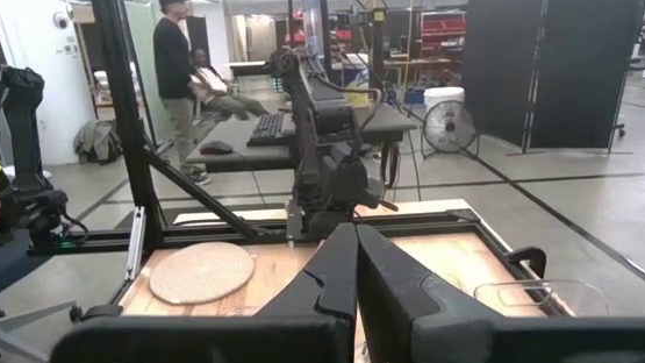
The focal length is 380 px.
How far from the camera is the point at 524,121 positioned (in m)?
3.744

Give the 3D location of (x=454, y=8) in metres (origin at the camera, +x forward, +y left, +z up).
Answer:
(4.926, -1.756, 2.289)

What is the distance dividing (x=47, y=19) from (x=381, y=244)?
15.753 ft

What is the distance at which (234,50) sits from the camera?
5.138 metres

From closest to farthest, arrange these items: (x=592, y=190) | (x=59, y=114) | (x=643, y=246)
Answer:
(x=643, y=246) < (x=592, y=190) < (x=59, y=114)

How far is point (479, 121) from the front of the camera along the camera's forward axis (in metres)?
4.379

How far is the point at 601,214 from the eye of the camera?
2.653 meters

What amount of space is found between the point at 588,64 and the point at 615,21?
387 mm

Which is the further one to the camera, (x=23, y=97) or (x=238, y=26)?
(x=238, y=26)

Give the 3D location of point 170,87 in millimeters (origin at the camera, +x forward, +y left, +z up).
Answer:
(3440, 1412, 868)

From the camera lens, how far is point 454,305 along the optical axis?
0.204ft

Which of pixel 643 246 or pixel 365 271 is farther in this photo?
pixel 643 246

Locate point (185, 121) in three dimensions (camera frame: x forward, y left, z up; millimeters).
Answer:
(3574, 1316, 575)

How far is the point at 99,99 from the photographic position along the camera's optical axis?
4.346 metres

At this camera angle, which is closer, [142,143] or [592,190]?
[142,143]

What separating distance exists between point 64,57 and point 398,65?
3.907 meters

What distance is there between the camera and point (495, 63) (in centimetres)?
400.3

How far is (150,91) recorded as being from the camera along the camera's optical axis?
4.018 metres

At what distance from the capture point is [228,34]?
5.130 meters

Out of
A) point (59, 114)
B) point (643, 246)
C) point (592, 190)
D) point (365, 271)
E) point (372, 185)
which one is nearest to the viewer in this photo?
point (365, 271)

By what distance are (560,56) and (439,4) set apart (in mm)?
2051

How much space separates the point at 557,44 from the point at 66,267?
4.265m

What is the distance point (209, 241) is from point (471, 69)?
14.507 ft
